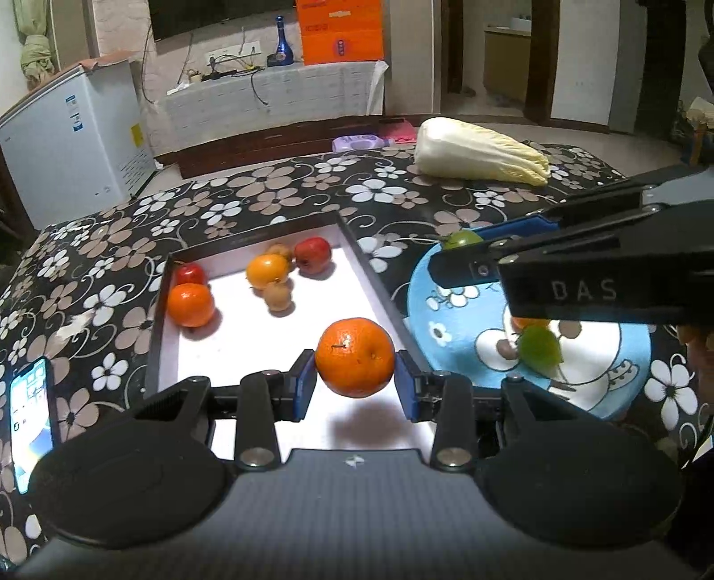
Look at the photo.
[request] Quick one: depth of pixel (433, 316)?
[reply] In camera coordinates, pixel (433, 316) has a depth of 249 mm.
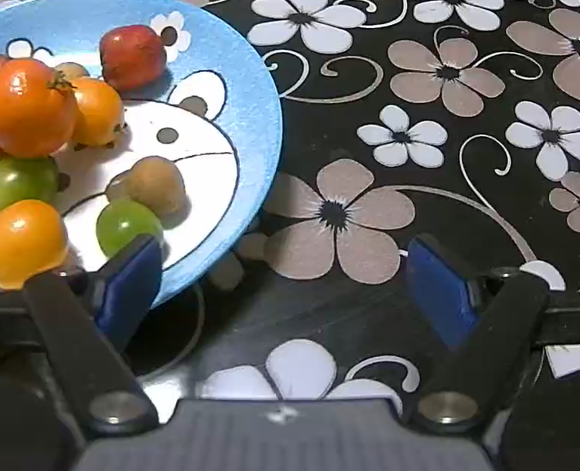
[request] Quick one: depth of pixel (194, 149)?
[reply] In camera coordinates, pixel (194, 149) has a depth of 258 mm.
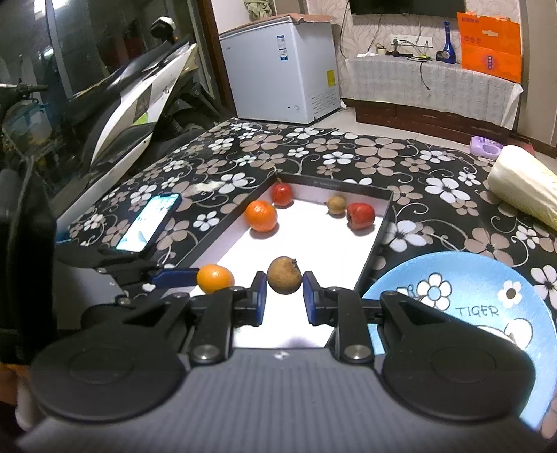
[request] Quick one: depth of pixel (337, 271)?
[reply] In camera coordinates, pixel (337, 271) has a depth of 265 mm.
